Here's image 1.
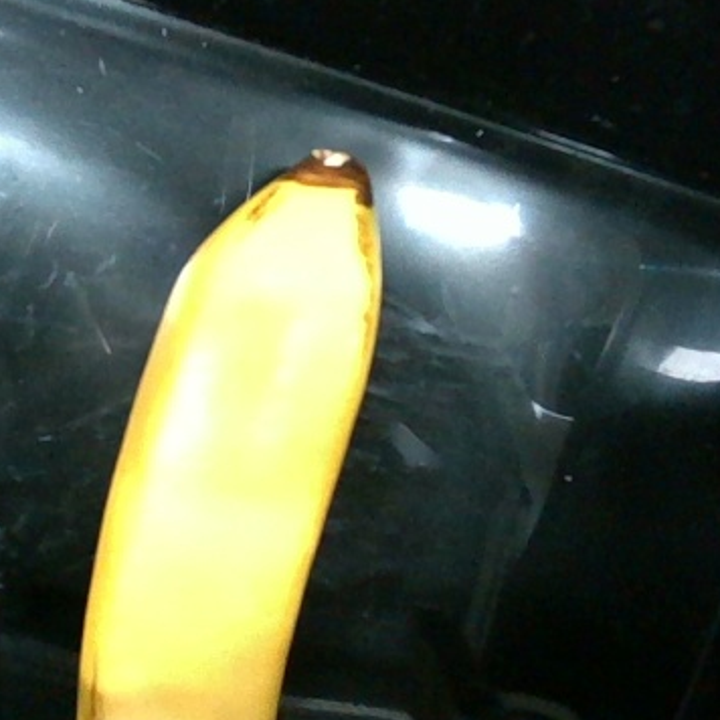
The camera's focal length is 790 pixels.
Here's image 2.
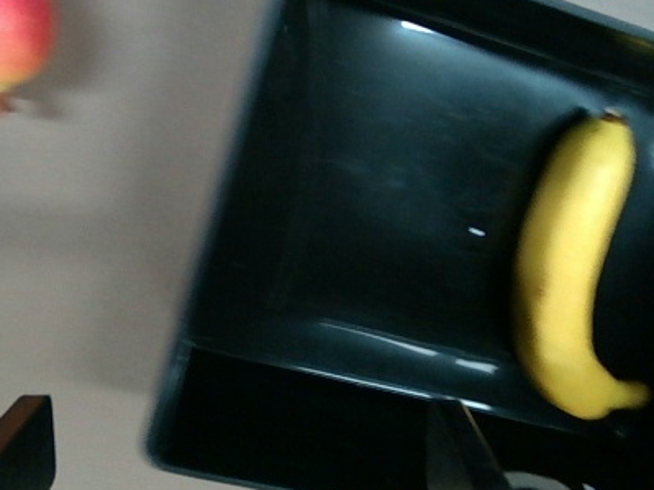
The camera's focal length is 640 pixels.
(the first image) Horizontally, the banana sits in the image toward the left.
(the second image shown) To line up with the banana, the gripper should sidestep right.
